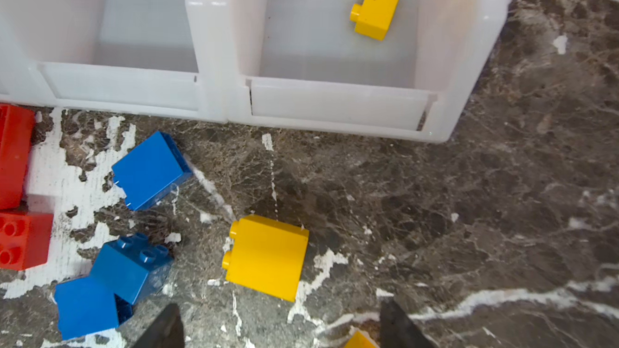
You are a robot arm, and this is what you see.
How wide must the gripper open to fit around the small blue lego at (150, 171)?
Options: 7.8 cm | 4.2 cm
4.2 cm
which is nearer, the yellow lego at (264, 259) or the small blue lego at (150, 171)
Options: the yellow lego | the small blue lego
the yellow lego
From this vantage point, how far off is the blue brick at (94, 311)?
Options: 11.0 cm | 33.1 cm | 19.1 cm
19.1 cm
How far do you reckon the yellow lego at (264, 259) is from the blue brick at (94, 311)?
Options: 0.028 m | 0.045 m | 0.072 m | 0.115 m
0.115 m
